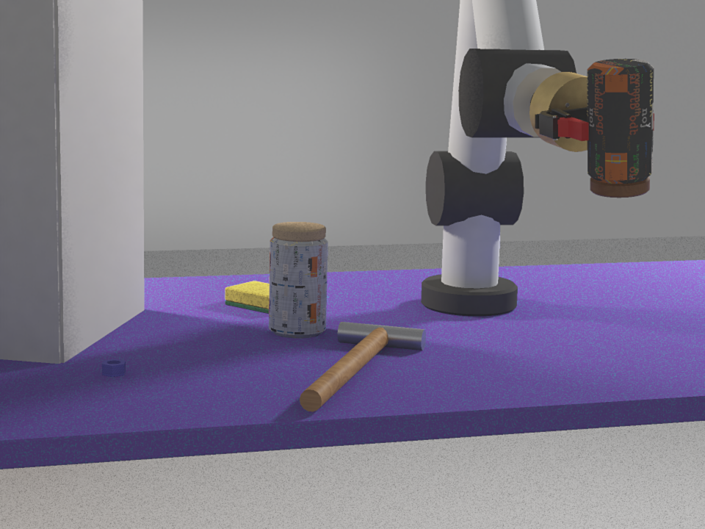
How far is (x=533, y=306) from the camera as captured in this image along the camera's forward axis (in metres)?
1.957

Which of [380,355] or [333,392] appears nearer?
[333,392]

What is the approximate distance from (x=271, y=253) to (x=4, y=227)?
34.5 cm

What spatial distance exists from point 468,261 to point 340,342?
27.2 centimetres

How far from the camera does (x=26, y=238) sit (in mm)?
1572

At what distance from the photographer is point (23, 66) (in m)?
1.532

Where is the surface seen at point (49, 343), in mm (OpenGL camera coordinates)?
(-360, -94, -1591)

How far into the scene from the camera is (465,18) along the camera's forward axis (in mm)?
1815

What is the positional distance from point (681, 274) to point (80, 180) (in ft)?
3.507

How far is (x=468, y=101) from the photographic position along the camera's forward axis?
63.15 inches

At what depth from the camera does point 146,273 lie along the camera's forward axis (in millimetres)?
5921

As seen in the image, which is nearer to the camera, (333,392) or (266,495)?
(333,392)

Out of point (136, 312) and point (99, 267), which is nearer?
point (99, 267)

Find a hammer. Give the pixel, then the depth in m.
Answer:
(358, 356), 1.575 m

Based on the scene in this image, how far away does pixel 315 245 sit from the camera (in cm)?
171.9

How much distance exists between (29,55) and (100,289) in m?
0.326

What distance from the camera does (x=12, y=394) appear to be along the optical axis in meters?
1.467

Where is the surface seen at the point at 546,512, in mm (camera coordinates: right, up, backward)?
(474, -604, -3267)
